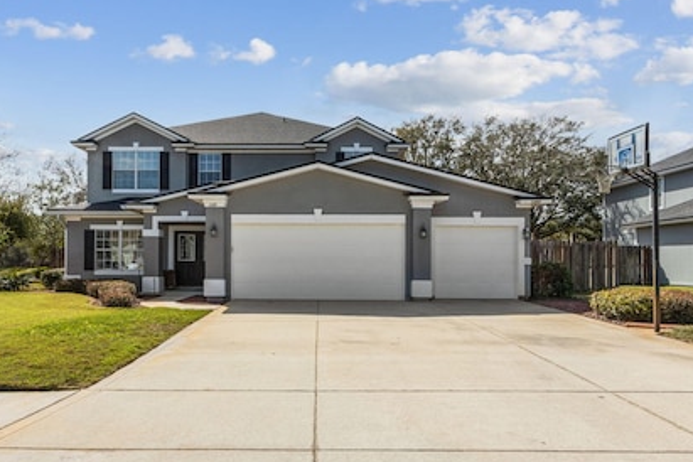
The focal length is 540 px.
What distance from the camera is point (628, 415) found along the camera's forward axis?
5304mm

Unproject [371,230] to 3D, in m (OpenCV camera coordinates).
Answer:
(0.73, -0.01, 15.60)

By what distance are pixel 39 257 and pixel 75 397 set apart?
98.7 ft

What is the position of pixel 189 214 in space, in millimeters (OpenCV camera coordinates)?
(-5185, -513, 17839)

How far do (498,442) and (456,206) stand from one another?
12362mm

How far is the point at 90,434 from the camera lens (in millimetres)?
4703

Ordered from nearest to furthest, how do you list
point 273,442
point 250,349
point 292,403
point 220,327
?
point 273,442
point 292,403
point 250,349
point 220,327

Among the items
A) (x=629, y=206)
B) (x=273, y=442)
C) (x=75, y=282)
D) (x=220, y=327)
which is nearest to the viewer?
(x=273, y=442)

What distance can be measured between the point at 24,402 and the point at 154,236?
12593 mm

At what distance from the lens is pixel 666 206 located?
2727cm

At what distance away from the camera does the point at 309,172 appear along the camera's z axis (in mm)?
15571

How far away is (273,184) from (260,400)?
10.4 metres

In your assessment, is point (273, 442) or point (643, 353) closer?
point (273, 442)

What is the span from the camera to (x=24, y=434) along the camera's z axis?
15.4ft

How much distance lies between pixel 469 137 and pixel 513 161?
3097mm

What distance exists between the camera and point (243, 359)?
25.2 ft

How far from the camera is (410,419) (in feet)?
17.0

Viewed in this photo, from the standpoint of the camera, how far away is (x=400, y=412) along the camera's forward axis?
5.36 m

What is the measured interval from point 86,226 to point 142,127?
166 inches

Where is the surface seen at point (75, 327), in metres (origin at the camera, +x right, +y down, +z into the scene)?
(-5.03, 1.80, 9.89)

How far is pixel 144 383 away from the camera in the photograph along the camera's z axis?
6.41 metres

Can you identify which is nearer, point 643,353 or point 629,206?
point 643,353

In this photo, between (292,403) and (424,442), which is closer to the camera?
(424,442)
